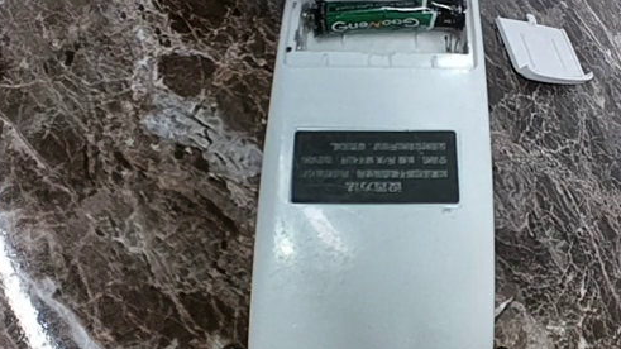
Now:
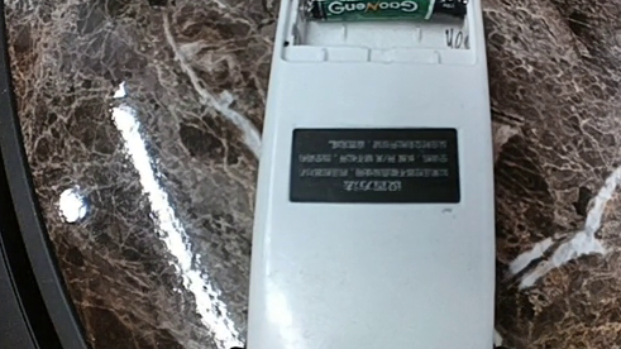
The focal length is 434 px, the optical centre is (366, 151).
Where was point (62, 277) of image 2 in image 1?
out of view
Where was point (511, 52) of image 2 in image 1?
hidden
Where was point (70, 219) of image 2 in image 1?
out of view
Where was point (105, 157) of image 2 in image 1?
out of view
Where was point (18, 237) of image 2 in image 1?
out of view
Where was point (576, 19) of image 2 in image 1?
hidden
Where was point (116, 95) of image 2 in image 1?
out of view
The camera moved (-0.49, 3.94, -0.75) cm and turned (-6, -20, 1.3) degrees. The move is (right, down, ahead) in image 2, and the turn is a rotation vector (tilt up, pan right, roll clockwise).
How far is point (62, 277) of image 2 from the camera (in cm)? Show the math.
Same point in image 1: out of view, so can't triangulate
Depth by eye ≈ 9.9 cm
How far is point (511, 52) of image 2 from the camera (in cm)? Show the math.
Same point in image 1: hidden, so can't triangulate
Depth by eye ≈ 12.6 cm
